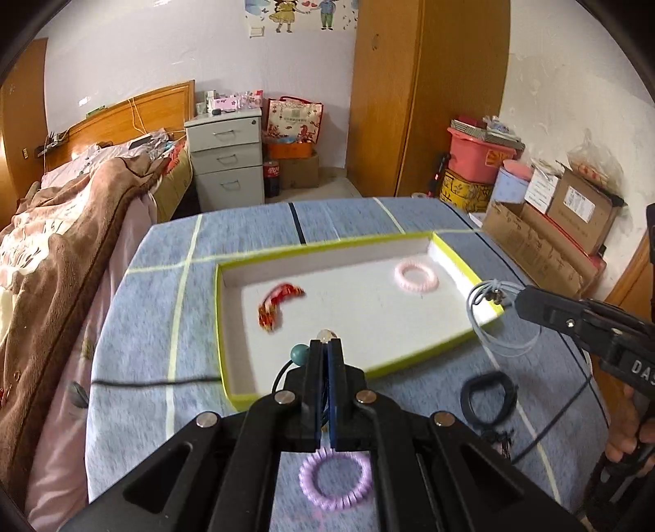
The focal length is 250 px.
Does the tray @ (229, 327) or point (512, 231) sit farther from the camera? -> point (512, 231)
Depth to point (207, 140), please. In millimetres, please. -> Roughly 1017 mm.
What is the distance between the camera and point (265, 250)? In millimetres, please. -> It's 319 mm away.
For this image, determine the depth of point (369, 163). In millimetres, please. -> The camera is 1334 mm from point (369, 163).
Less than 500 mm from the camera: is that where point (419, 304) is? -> yes
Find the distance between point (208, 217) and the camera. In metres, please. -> Close to 0.372 m.
